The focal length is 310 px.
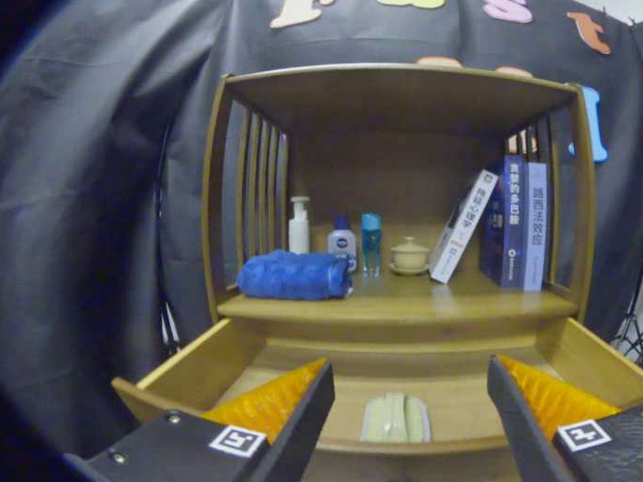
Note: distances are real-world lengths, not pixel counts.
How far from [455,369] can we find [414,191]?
462mm

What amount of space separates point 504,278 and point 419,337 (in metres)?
0.192

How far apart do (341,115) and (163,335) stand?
79.3 cm

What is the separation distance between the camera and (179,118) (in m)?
0.742

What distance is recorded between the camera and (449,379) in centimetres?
35.8

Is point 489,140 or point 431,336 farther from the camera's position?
point 489,140

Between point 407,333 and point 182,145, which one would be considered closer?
point 407,333

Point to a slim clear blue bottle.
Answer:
(371, 243)

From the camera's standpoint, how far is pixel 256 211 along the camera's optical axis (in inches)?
23.08

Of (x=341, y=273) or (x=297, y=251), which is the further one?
(x=297, y=251)

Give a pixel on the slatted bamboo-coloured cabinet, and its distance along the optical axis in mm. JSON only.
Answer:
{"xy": [398, 85], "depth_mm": 403}

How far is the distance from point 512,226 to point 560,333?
8.89 inches

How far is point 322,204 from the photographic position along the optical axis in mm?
722

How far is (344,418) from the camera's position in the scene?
0.312 metres

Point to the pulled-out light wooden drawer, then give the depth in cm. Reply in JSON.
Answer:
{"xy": [181, 370], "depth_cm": 29.7}

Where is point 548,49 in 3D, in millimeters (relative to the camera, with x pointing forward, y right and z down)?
(588, 649, -736)

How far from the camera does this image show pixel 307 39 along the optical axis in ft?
2.401

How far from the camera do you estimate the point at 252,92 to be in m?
0.435

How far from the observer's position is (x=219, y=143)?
40.5cm

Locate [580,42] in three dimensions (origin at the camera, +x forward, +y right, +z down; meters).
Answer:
(0.550, 0.818, -0.854)

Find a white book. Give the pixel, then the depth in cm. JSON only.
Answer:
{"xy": [463, 225], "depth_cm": 50.5}

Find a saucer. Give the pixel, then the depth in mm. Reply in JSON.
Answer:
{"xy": [409, 256], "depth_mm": 588}

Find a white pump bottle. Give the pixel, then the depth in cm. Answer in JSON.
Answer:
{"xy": [299, 225], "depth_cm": 65.4}
